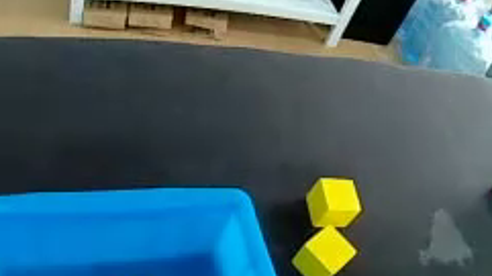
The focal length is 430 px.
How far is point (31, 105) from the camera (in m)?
0.31
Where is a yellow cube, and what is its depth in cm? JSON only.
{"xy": [325, 250], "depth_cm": 30.0}
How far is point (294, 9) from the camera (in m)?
1.69
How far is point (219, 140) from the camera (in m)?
0.36
